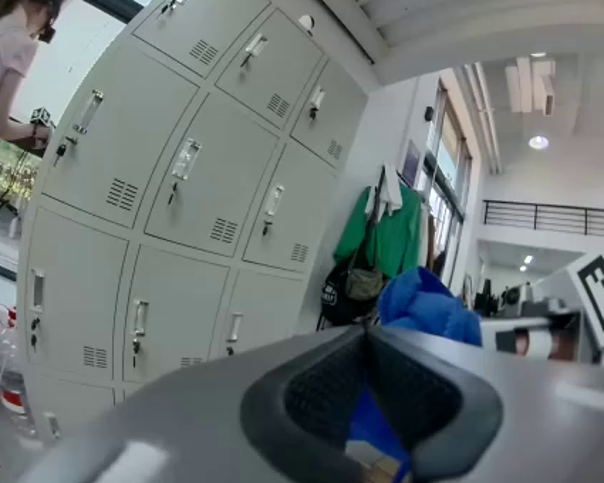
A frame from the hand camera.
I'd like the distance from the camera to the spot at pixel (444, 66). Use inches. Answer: 40.9
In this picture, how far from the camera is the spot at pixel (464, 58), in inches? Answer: 35.1
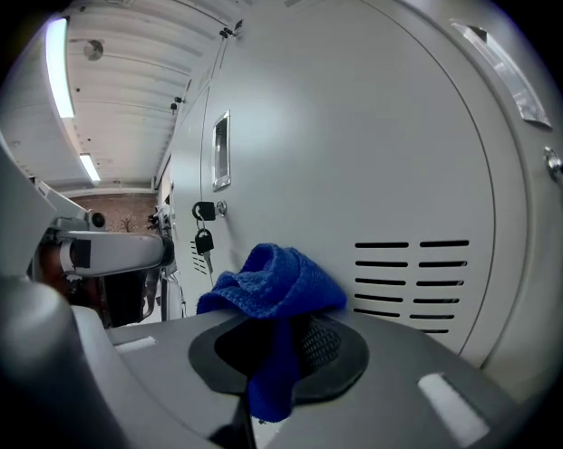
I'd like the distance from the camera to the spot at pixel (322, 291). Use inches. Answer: 3.3
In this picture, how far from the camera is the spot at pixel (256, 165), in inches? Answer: 4.6
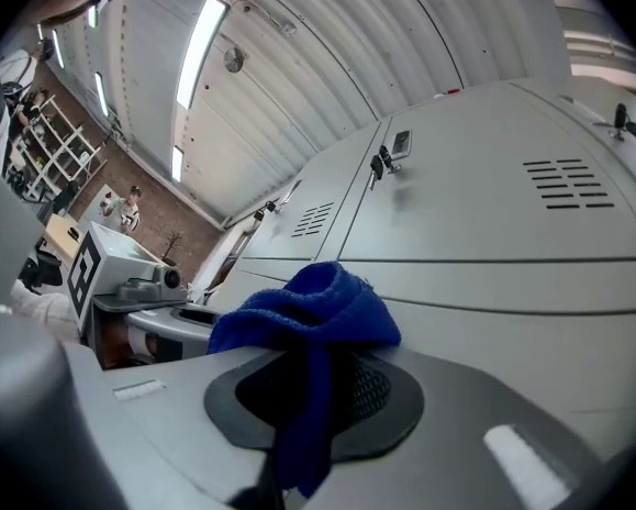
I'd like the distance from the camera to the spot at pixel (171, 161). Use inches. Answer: 83.6
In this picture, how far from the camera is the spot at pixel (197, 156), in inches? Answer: 91.6
